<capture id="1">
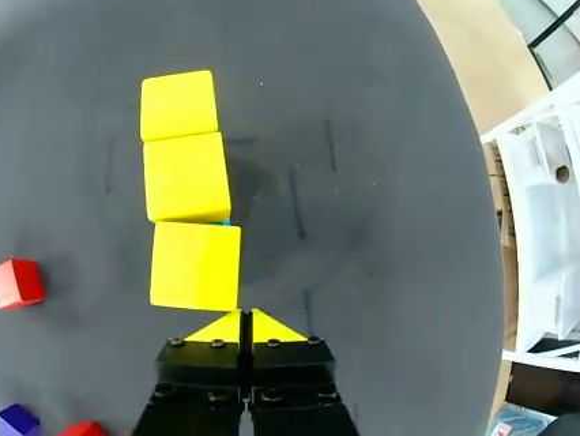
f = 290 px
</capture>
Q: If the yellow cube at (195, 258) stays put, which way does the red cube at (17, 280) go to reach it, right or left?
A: right
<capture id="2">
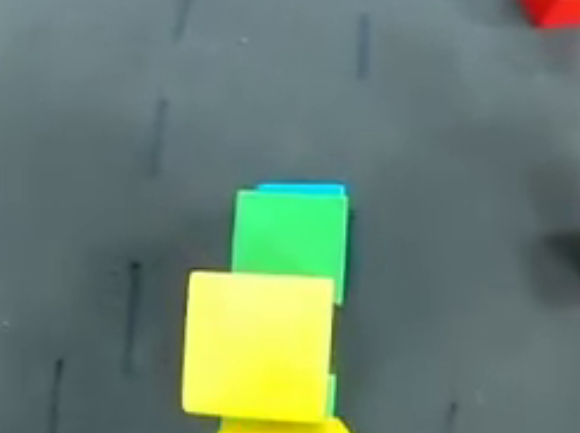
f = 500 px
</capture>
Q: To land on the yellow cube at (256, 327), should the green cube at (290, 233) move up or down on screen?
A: down
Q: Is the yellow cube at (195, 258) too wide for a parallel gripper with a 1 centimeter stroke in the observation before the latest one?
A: yes
